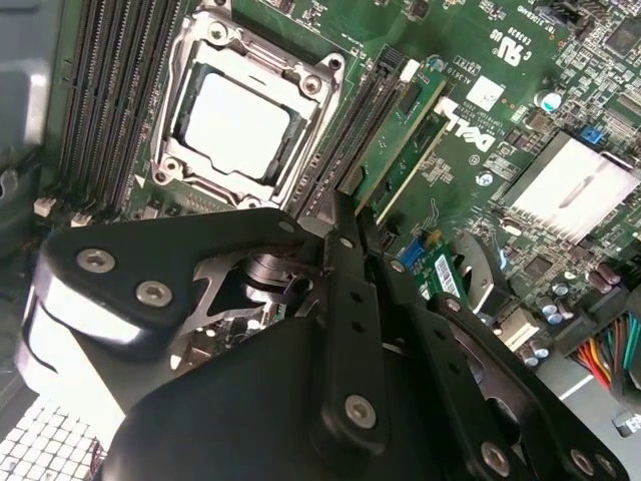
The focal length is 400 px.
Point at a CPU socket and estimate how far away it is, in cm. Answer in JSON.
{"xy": [247, 110], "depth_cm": 18.6}
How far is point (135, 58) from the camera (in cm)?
18.3
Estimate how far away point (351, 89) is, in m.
0.184
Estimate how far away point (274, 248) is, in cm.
11.3
